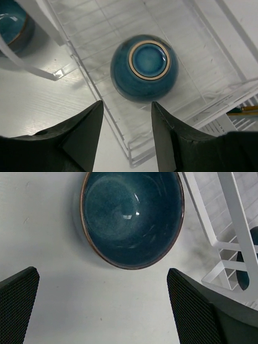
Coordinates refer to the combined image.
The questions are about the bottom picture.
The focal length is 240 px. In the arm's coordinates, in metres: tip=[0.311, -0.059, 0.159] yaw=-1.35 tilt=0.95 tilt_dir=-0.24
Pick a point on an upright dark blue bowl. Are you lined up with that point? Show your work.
Upright dark blue bowl: at (132, 204)
Spot straight below the gripper: (37, 250)
Offset right in the image: about 0.128 m
Offset up in the image: about 0.058 m
Image right, in the arm's axes = (cos(yaw), sin(yaw)) = (cos(-1.35), sin(-1.35)) = (0.219, -0.976)
Image up, in the arm's axes = (-sin(yaw), cos(yaw)) = (0.976, 0.219)
Move = offset right * image right + offset up * image up = 0.128 * (0.219, -0.976) + 0.058 * (0.976, 0.219) = (0.085, -0.112) m
Goal = tip + move = (0.311, -0.059) + (0.085, -0.112) = (0.396, -0.171) m
Distance to move = sqrt(0.085^2 + (-0.112)^2) = 0.141 m
Lined up (within 0.02 m)? 0.141 >= 0.02, so no
